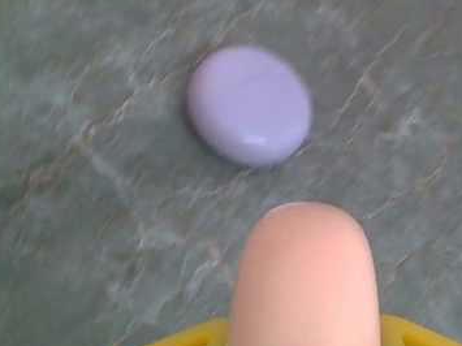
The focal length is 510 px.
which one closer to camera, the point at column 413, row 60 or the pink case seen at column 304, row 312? the pink case seen at column 304, row 312
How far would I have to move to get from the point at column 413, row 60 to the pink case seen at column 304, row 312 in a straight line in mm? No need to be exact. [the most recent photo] around 242 millimetres
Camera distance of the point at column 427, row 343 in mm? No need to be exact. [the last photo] around 74 millimetres
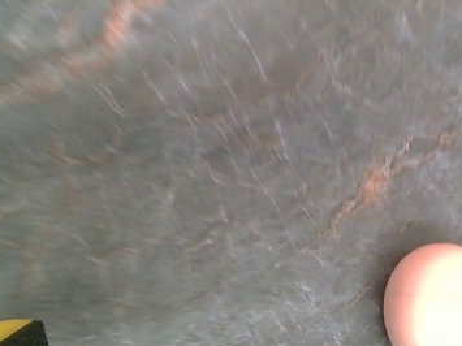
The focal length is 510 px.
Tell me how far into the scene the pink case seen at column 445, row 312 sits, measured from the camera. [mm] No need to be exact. around 172 millimetres
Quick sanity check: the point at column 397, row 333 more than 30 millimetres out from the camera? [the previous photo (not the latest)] yes
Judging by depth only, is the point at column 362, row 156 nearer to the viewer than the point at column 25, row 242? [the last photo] no
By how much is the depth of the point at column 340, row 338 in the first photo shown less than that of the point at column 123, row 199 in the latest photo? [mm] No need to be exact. 111 millimetres
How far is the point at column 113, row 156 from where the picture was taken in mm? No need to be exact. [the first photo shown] around 184 millimetres
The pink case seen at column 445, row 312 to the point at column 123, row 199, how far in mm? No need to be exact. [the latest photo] around 116 millimetres
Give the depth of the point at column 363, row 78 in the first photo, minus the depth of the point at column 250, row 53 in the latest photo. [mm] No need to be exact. 51 millimetres
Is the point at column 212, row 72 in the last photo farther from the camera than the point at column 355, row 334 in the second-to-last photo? yes
